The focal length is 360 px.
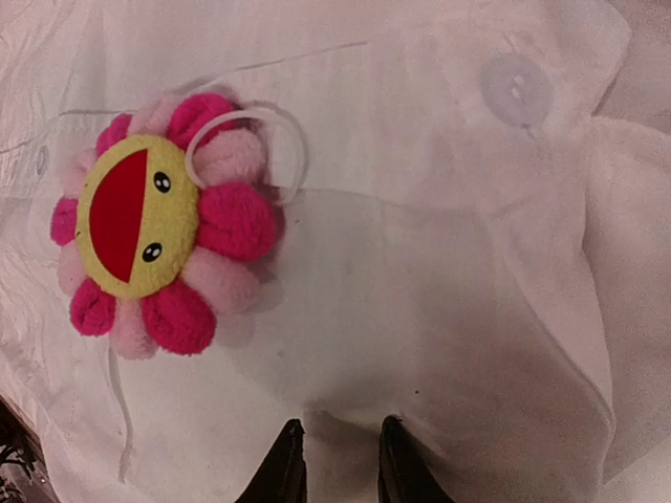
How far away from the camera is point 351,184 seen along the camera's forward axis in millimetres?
80

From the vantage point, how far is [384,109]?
0.085 m

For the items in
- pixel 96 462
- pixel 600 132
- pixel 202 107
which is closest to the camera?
pixel 600 132

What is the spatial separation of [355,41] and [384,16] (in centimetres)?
1.1

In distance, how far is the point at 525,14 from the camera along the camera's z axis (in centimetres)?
6.9

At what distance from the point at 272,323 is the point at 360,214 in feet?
0.113

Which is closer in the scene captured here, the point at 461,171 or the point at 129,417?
the point at 461,171

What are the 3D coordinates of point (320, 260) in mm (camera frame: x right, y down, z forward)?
(-4, 2, 83)

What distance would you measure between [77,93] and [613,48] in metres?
0.195

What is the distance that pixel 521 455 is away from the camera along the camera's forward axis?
0.079 meters

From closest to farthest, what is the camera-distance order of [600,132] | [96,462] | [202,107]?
1. [600,132]
2. [202,107]
3. [96,462]

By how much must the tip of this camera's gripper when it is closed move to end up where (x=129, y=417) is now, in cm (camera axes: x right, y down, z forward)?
(-7.9, 1.0, 1.5)

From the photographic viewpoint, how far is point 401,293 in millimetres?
80

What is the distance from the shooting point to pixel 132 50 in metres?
0.106

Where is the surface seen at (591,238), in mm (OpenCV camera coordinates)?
(62, -3, 72)

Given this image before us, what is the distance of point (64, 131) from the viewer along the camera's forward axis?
0.121m

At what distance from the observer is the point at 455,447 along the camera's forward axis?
0.276 ft

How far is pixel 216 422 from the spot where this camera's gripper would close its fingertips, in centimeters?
3.7

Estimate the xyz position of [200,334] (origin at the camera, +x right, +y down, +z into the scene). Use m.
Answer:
(-0.033, 0.021, 0.082)

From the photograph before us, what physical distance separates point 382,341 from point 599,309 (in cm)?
5.7

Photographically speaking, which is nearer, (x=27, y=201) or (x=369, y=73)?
(x=369, y=73)

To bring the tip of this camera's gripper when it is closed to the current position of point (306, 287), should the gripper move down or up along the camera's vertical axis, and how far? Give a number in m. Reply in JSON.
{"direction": "up", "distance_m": 0.044}

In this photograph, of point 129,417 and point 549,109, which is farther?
point 129,417

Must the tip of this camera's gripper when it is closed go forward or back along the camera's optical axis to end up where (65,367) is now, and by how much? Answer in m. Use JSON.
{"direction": "forward", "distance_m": 0.037}

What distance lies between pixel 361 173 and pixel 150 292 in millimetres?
60

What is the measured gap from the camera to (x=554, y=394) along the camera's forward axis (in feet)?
0.249

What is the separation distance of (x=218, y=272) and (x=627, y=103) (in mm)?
111
